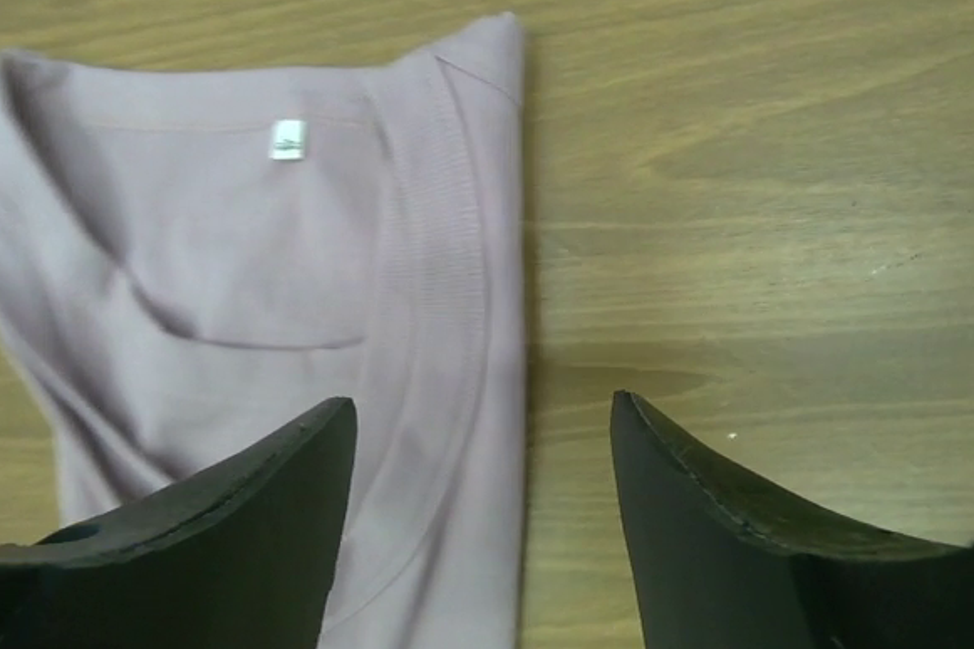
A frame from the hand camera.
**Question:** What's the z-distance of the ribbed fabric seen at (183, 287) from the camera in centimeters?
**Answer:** Approximately 25.6 cm.

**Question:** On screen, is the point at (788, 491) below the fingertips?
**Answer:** Yes.

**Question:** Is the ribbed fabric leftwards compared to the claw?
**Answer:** yes

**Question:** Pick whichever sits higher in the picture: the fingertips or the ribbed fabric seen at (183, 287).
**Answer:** The ribbed fabric seen at (183, 287).

